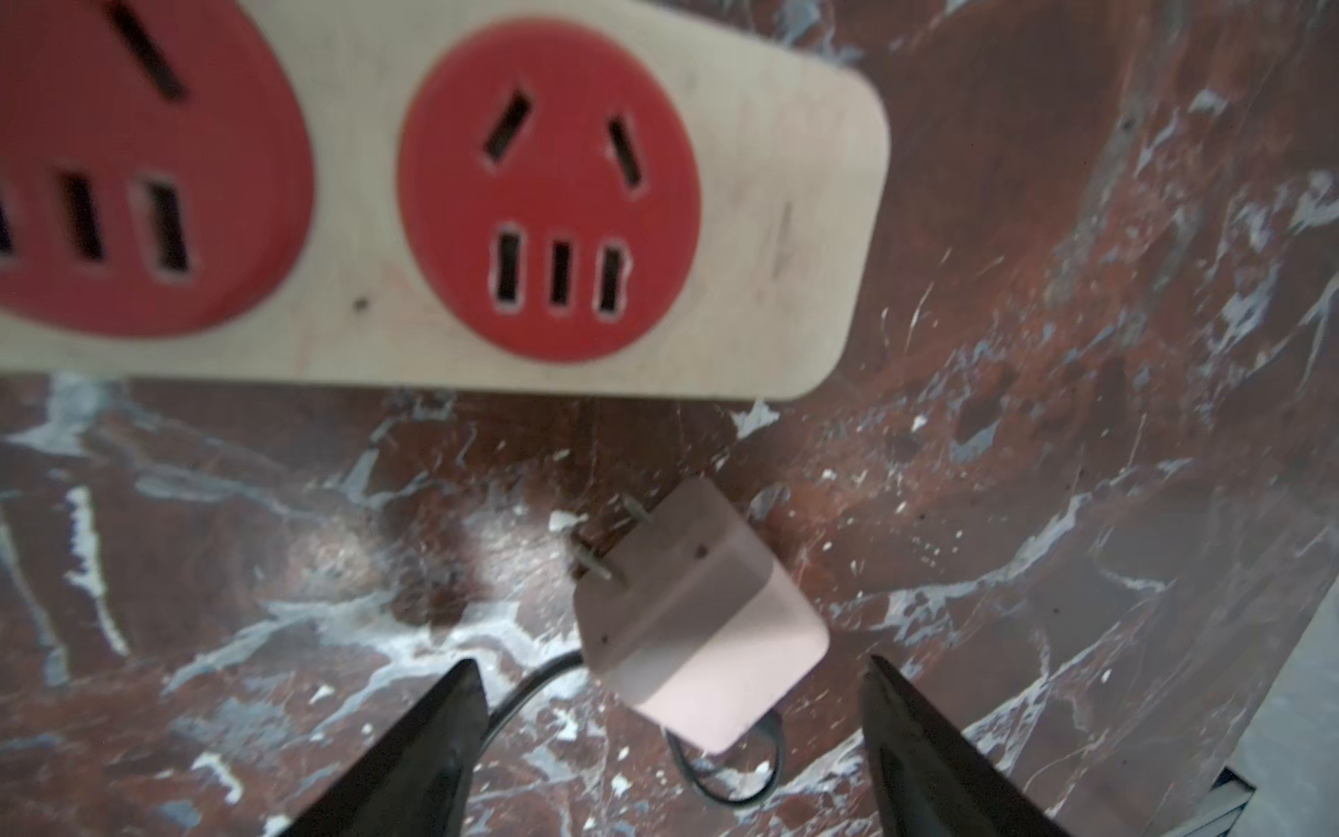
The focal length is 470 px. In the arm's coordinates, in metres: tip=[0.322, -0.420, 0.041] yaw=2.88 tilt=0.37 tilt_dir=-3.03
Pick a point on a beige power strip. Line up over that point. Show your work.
Beige power strip: pixel (782, 217)
Where the gripper would land: (665, 680)
Error right in the image ≈ 0.016 m
Error up in the image ≈ 0.082 m
Image right, in the arm's axes = (cos(yaw), sin(yaw)) = (cos(2.88), sin(2.88)) = (-0.966, 0.259)
Image up, in the arm's axes = (-sin(yaw), cos(yaw)) = (-0.259, -0.966)
Move = error right · image right + error up · image up = 0.016 · (-0.966, 0.259) + 0.082 · (-0.259, -0.966) = (-0.037, -0.075) m
Goal = tip + move = (0.322, -0.420) + (-0.037, -0.075) = (0.285, -0.495) m
Length of the move = √((-0.037)² + (-0.075)²) = 0.084 m
Lined up already (within 0.02 m)? 0.084 ≥ 0.02, so no
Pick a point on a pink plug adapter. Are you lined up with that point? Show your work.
Pink plug adapter: pixel (694, 623)
Where the gripper would land: (665, 680)
Error right in the image ≈ 0.006 m
Error up in the image ≈ 0.011 m
Image right, in the arm's axes = (cos(yaw), sin(yaw)) = (cos(2.88), sin(2.88)) = (-0.966, 0.259)
Image up, in the arm's axes = (-sin(yaw), cos(yaw)) = (-0.259, -0.966)
Move = error right · image right + error up · image up = 0.006 · (-0.966, 0.259) + 0.011 · (-0.259, -0.966) = (-0.009, -0.009) m
Goal = tip + move = (0.322, -0.420) + (-0.009, -0.009) = (0.313, -0.429) m
Length of the move = √((-0.009)² + (-0.009)²) = 0.013 m
Lined up (within 0.02 m)? 0.013 < 0.02, so yes
